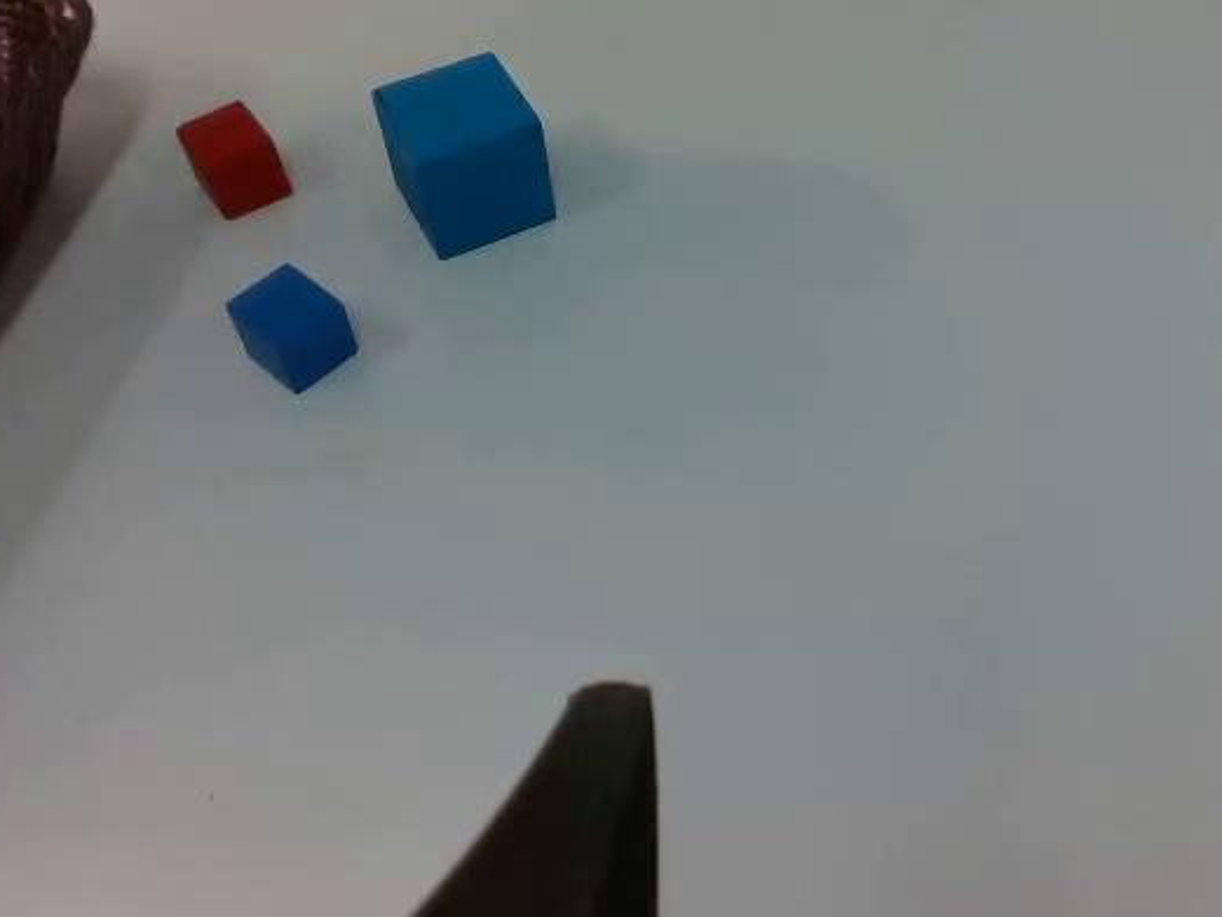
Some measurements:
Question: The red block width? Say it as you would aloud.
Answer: Three centimetres

